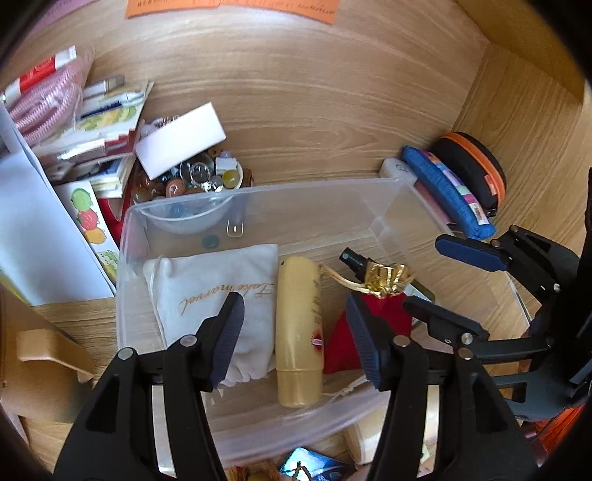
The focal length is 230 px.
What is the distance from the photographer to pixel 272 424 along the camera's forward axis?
0.122 m

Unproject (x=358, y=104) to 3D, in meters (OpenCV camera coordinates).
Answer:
(0.083, -0.178, 0.254)

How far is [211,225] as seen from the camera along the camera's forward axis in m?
0.180

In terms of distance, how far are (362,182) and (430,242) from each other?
0.537 feet

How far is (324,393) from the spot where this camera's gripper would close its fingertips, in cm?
8.6

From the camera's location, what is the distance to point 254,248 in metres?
0.170

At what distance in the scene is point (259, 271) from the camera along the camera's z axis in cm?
15.8

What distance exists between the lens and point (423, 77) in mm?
236

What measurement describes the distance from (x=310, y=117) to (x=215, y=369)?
0.883 ft

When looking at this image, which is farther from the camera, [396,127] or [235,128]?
[396,127]

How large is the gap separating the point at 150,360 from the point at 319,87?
28.3 cm

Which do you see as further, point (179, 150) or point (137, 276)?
point (179, 150)

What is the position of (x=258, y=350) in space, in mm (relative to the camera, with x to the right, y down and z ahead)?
(-23, 68, 125)

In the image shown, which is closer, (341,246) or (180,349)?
(180,349)

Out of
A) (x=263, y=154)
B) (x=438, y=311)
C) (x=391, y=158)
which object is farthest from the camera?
(x=391, y=158)

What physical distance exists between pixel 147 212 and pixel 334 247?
18.0cm

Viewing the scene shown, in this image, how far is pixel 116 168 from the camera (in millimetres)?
113

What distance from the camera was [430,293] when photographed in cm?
16.7

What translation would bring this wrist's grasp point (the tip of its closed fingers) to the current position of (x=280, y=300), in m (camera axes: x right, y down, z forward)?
(-0.010, 0.004, 0.011)

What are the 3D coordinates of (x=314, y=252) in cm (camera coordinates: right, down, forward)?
(1.8, 1.3, 22.8)

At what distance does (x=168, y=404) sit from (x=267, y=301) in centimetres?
10.4

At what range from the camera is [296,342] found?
12.8 cm

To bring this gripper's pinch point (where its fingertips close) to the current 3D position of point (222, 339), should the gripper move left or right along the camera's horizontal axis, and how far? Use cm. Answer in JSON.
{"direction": "left", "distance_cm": 2.9}

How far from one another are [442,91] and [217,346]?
442 mm

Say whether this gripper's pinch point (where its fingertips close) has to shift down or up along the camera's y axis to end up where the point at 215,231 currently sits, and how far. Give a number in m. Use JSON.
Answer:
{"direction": "up", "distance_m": 0.041}

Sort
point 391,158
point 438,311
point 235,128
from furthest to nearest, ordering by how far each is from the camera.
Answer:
point 391,158
point 235,128
point 438,311

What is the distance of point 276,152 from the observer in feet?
0.886
